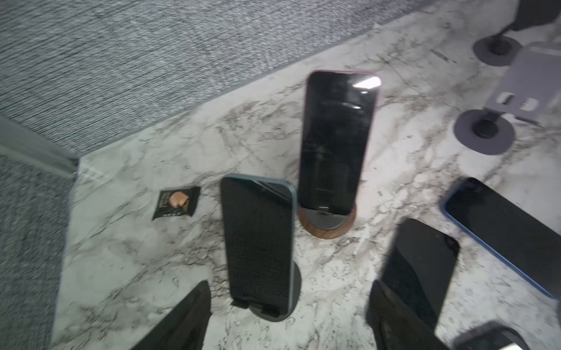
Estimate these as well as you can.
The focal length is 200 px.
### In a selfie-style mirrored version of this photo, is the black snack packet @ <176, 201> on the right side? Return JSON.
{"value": "yes"}

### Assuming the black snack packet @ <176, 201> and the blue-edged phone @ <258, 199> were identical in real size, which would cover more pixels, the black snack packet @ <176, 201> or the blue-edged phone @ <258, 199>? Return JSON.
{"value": "the blue-edged phone"}

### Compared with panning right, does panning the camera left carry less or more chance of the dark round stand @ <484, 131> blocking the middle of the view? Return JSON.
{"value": "less"}

